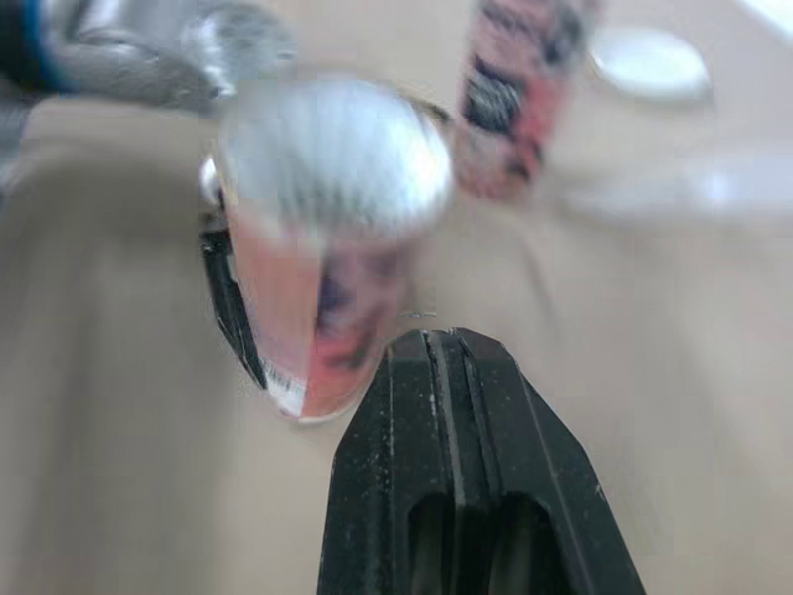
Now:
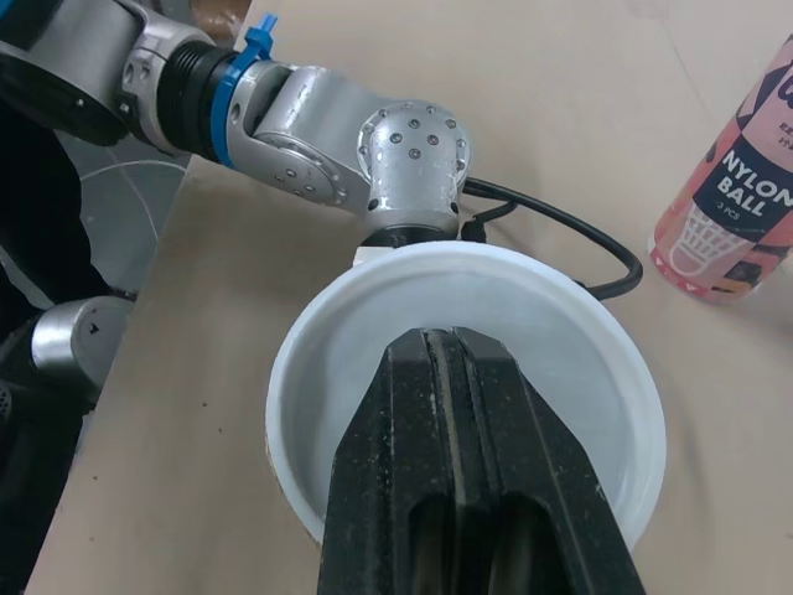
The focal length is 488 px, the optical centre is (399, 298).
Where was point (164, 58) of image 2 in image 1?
out of view
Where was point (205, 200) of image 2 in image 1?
[39, 193]
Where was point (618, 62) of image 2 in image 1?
[412, 35]
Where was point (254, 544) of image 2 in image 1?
[131, 460]
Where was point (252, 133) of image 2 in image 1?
moved
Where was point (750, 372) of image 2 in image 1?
[538, 245]
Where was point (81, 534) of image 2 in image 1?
out of view
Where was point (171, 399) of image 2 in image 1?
[30, 363]
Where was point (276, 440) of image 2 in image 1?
moved
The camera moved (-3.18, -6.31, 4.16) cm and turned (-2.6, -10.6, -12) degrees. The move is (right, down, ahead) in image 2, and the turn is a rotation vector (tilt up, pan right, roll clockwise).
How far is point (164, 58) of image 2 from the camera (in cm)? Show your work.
In image 1: out of view, so can't triangulate
Depth ≈ 23.4 cm
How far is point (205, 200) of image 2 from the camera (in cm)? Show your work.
In image 1: (39, 193)
Lens distortion: small
Without the rotation = (39, 193) rotated by (2.6, 10.6, 12) degrees = (187, 124)
Parallax in y = 124 − 200 = -76 px
Pixels from centre = 124 − 298 = -174 px
Depth = (focal length × move down − pixels from centre × move ahead) / parallax = (488 × (-6.31) − (-174) × 4.16) / (-76) = (-3079.28 − (-723.84)) / (-76) = -2355.44 / (-76) = 31.0 cm
